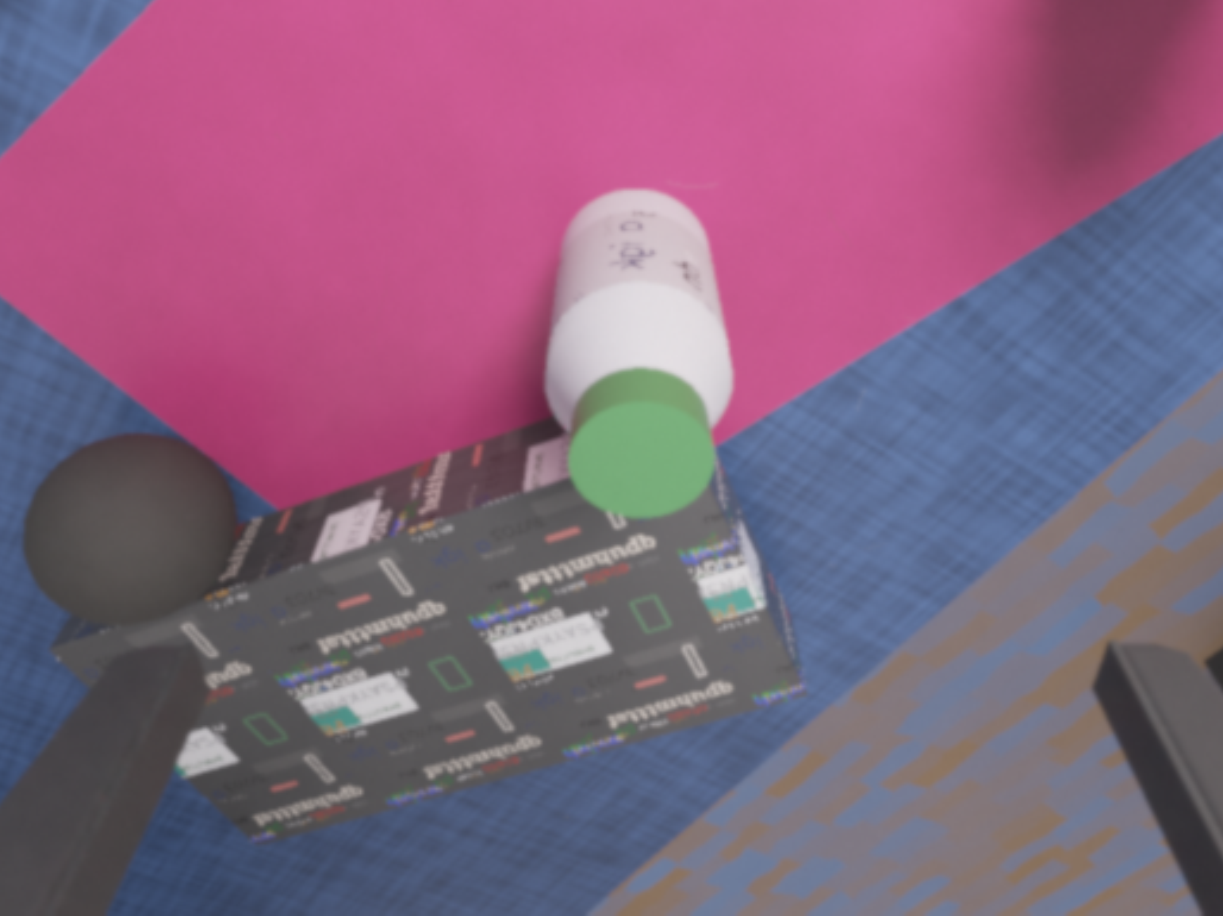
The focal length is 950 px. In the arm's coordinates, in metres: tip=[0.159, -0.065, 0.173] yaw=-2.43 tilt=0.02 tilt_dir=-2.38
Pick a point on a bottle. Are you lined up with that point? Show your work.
Bottle: pixel (638, 353)
Going straight down, the gripper lands at: (630, 100)
Error right in the image ≈ 0.000 m
Error up in the image ≈ -0.030 m
Image right, in the arm's axes = (cos(yaw), sin(yaw)) = (cos(-2.43), sin(-2.43)) = (-0.757, -0.653)
Image up, in the arm's axes = (-sin(yaw), cos(yaw)) = (0.653, -0.757)
Move = error right · image right + error up · image up = 0.000 · (-0.757, -0.653) + (-0.030) · (0.653, -0.757) = (-0.020, 0.023) m
New position = tip + move = (0.159, -0.065) + (-0.020, 0.023) = (0.139, -0.042) m
Length of the move = √((-0.020)² + 0.023²) = 0.030 m
Lined up (within 0.02 m)? 0.030 ≥ 0.02, so no
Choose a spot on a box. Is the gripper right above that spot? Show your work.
Box: pixel (460, 636)
Going straight down, the gripper lands at: (630, 100)
Error right in the image ≈ -0.057 m
Error up in the image ≈ -0.162 m
Image right, in the arm's axes = (cos(yaw), sin(yaw)) = (cos(-2.43), sin(-2.43)) = (-0.757, -0.653)
Image up, in the arm's axes = (-sin(yaw), cos(yaw)) = (0.653, -0.757)
Move = error right · image right + error up · image up = -0.057 · (-0.757, -0.653) + (-0.162) · (0.653, -0.757) = (-0.063, 0.160) m
New position = tip + move = (0.159, -0.065) + (-0.063, 0.160) = (0.096, 0.095) m
Length of the move = √((-0.063)² + 0.160²) = 0.172 m
Lined up (within 0.02 m)? 0.172 ≥ 0.02, so no
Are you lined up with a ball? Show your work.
Ball: pixel (129, 529)
Going straight down, the gripper lands at: (630, 100)
Error right in the image ≈ -0.141 m
Error up in the image ≈ -0.103 m
Image right, in the arm's axes = (cos(yaw), sin(yaw)) = (cos(-2.43), sin(-2.43)) = (-0.757, -0.653)
Image up, in the arm's axes = (-sin(yaw), cos(yaw)) = (0.653, -0.757)
Move = error right · image right + error up · image up = -0.141 · (-0.757, -0.653) + (-0.103) · (0.653, -0.757) = (0.039, 0.170) m
New position = tip + move = (0.159, -0.065) + (0.039, 0.170) = (0.198, 0.105) m
Length of the move = √(0.039² + 0.170²) = 0.174 m
Lined up (within 0.02 m)? 0.174 ≥ 0.02, so no
